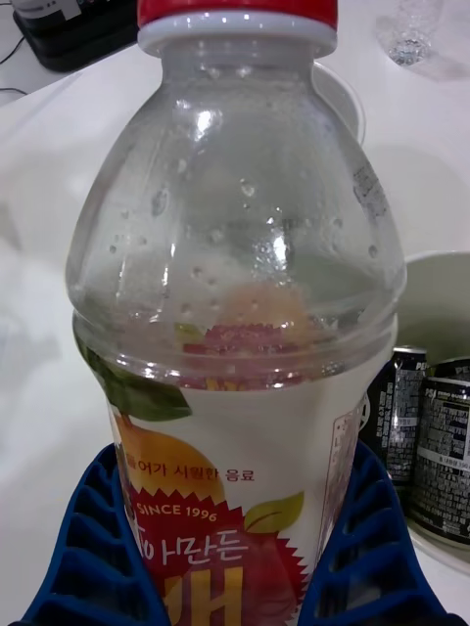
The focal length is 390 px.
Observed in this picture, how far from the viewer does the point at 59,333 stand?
0.54 meters

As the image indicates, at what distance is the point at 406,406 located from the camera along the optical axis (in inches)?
11.13

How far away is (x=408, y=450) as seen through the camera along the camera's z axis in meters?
0.28

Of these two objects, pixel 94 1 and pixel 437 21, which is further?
pixel 94 1

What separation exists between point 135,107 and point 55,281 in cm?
38.6

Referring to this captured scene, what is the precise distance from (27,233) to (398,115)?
0.64m

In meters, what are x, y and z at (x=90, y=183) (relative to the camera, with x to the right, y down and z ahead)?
(-0.241, -0.228, 0.657)

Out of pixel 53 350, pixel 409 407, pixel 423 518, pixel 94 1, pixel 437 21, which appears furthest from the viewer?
pixel 94 1

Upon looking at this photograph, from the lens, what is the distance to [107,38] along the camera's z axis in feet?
6.81

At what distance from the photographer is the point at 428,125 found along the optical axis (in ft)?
2.03

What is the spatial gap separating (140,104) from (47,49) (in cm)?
179.0

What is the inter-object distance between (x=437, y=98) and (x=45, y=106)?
73.2cm

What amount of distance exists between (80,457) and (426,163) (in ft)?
2.11

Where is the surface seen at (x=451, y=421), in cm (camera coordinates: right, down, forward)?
(14.9, 7.1, 25.7)

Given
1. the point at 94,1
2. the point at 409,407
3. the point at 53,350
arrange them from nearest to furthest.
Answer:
the point at 409,407, the point at 53,350, the point at 94,1

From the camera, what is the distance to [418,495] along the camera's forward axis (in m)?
0.26

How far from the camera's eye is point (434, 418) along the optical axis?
0.27 metres

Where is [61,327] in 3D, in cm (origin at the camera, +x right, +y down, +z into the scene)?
(-24.0, 1.6, 54.3)

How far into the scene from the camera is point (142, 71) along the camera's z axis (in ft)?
2.52

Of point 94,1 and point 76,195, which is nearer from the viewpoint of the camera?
point 76,195

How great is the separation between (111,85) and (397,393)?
798mm

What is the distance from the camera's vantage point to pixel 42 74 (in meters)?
2.11

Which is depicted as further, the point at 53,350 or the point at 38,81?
the point at 38,81
